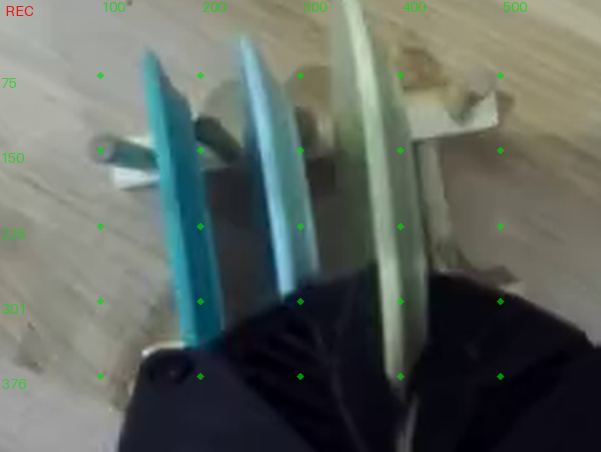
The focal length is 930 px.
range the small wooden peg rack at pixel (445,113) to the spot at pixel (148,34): 104 mm
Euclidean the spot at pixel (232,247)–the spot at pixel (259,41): 72 mm
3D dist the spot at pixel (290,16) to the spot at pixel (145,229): 87 mm
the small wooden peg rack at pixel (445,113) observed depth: 298 mm
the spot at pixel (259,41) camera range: 317 mm
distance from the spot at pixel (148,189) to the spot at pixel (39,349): 65 mm
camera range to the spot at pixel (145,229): 319 mm
